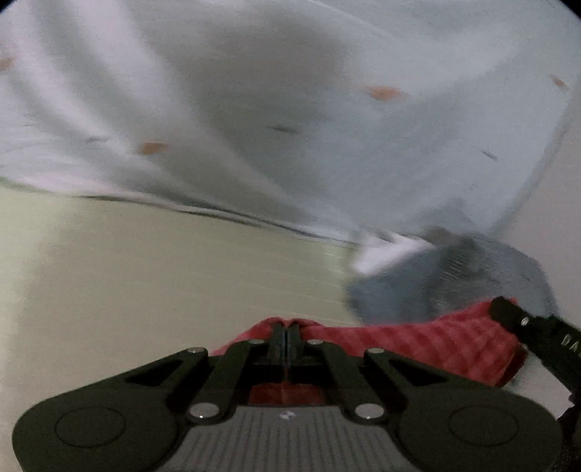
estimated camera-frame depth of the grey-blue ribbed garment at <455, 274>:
0.480 m
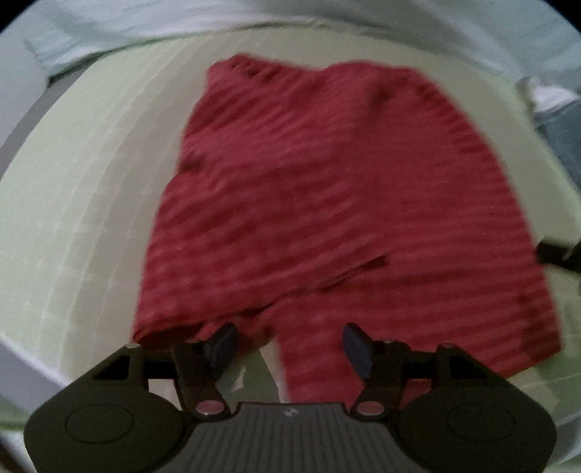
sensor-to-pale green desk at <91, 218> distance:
0.200 m
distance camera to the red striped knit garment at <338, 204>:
0.177 m
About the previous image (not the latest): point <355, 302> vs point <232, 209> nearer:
point <355, 302>
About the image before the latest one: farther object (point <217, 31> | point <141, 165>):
point <141, 165>
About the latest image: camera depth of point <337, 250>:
0.166 m
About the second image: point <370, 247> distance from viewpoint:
0.167 m
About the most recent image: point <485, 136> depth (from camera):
0.248 m
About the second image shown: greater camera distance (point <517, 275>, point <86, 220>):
point <86, 220>
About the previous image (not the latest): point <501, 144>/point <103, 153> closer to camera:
point <103, 153>
